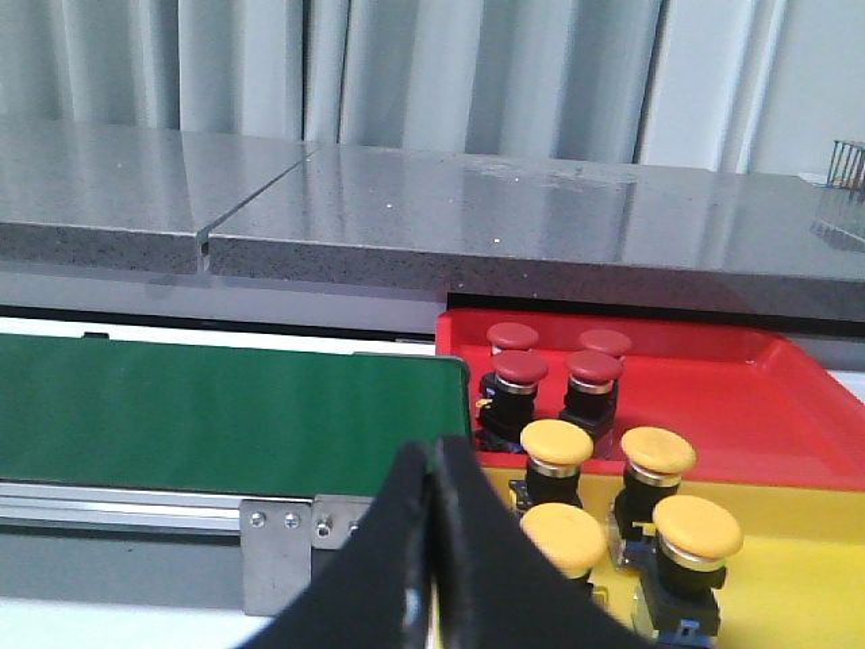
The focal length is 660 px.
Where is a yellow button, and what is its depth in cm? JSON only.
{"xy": [560, 527], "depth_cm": 29.5}
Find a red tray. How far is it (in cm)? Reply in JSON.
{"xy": [764, 415], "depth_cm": 54.2}
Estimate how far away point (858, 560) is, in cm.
38.9
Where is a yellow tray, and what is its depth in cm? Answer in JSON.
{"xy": [794, 591], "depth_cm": 36.4}
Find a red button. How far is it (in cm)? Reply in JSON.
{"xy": [523, 368], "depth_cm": 42.7}
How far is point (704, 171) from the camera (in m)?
1.139
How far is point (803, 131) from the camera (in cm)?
115.7
